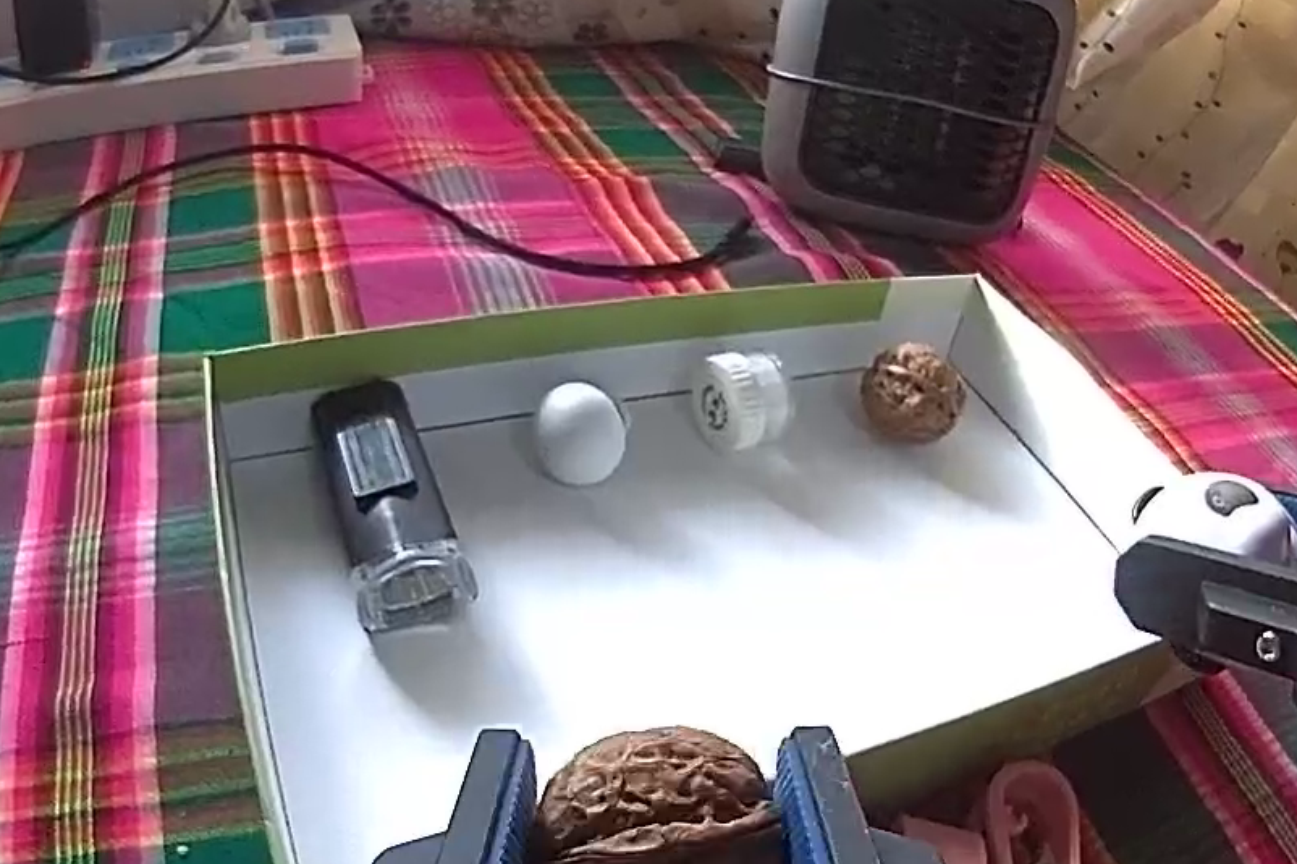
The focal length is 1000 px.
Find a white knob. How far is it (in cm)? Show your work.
Location: (581, 432)
Edge pixels: (578, 381), (578, 487)
Apparent size = 487 − 381 = 106 px
Real size ≈ 2.7 cm
Distance = focal length × real size / apparent size = 1000 × 2.7 / 106 = 25.5 cm
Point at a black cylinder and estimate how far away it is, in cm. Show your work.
Location: (390, 505)
Edge pixels: (338, 521), (441, 494)
Apparent size = √((441 − 338)² + (521 − 494)²) = 106 px
Real size ≈ 2.4 cm
Distance = focal length × real size / apparent size = 1000 × 2.4 / 106 = 22.6 cm
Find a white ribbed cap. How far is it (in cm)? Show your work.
Location: (743, 400)
Edge pixels: (730, 351), (755, 449)
Apparent size = √((755 − 730)² + (449 − 351)²) = 101 px
Real size ≈ 2.7 cm
Distance = focal length × real size / apparent size = 1000 × 2.7 / 101 = 26.7 cm
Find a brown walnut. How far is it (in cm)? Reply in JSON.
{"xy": [654, 837], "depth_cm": 10.5}
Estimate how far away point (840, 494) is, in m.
0.273
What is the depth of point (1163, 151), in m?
0.730
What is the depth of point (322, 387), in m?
0.244
